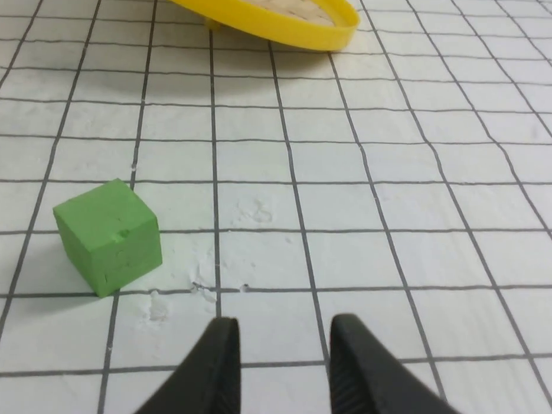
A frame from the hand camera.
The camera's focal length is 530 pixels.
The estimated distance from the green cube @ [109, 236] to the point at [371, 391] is 17.3 cm.
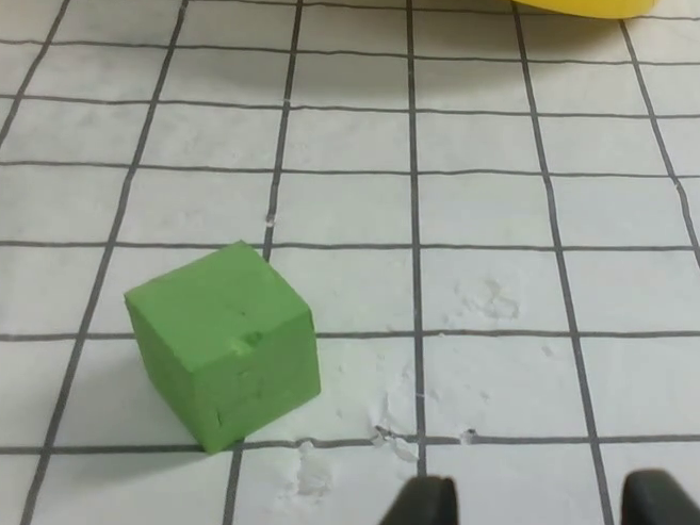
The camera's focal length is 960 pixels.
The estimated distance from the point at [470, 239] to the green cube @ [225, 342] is 10.7 cm.
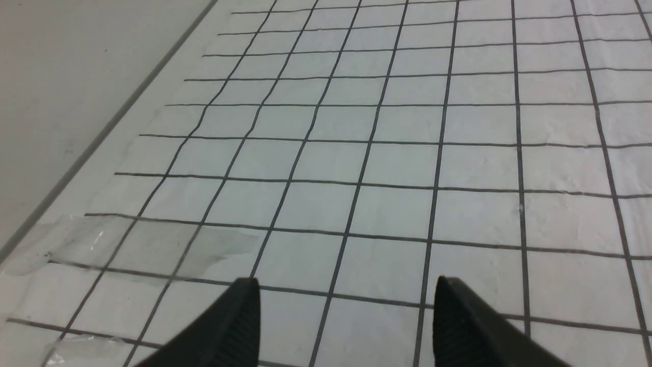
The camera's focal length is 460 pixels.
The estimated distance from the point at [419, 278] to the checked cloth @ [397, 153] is 10.1 cm.
